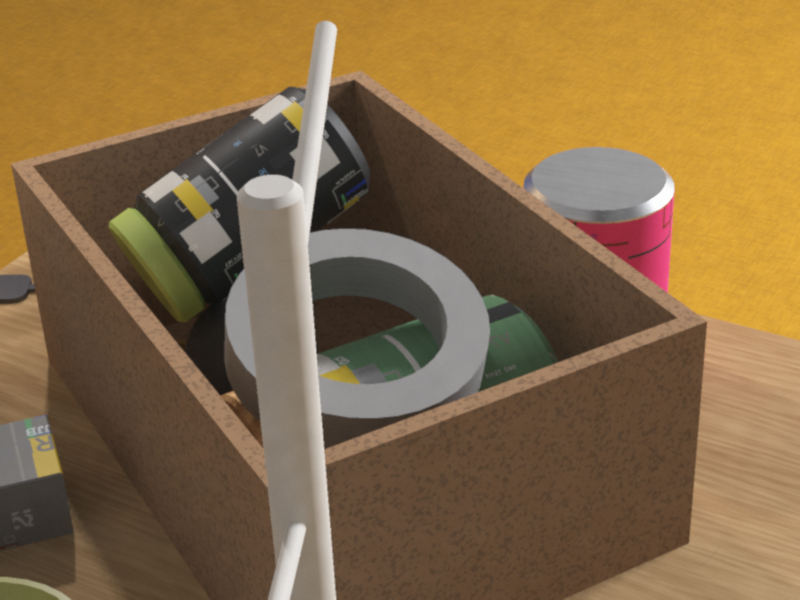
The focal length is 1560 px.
> Check whether the distance from the camera to the jar at (202, 206) exceeds 200 centimetres. Yes or no?
no
> Check whether the distance from the camera to the spot at (621, 141) exceeds 100 centimetres. Yes or no?
yes
> Check whether the distance from the camera to the spot at (698, 582) exceeds 36 centimetres. Yes or no?
yes
> Check whether the distance from the camera to the spot at (479, 514) exceeds 100 centimetres. Yes or no?
no
> Check whether the distance from the camera to the spot at (699, 306) exceeds 100 centimetres. Yes or no?
yes
> Check whether the distance from the camera to the spot at (655, 61) exceeds 600 centimetres. Yes or no?
no
> How far off is the spot at (625, 361) from whoever took this picture? Answer in a sentence.
The distance from the camera to the spot at (625, 361) is 62.6 centimetres.
